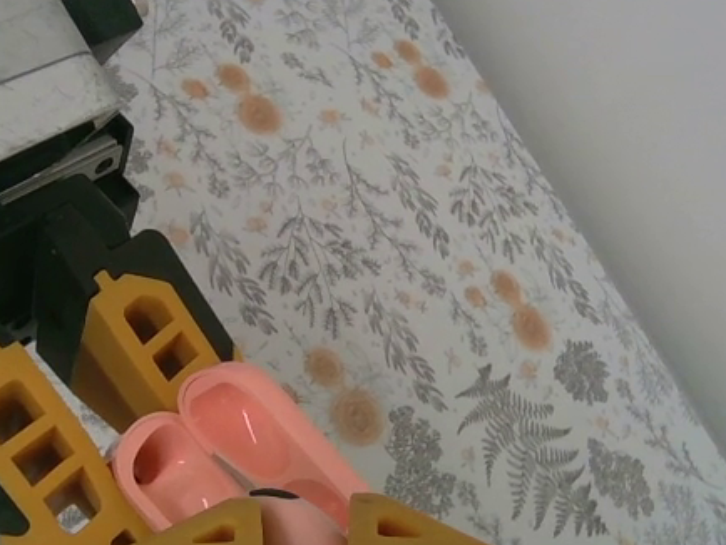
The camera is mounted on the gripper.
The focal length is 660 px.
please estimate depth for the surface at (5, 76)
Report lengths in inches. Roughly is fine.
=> Its depth is about 3 inches.
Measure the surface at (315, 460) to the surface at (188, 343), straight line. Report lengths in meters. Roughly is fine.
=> My estimate is 0.04 meters.
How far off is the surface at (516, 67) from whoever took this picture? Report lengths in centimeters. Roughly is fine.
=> It's 73 centimeters away.
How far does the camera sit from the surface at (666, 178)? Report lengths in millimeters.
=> Approximately 635 millimeters.
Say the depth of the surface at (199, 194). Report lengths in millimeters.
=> The depth is 487 millimeters.
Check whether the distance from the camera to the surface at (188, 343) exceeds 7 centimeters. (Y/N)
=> Y
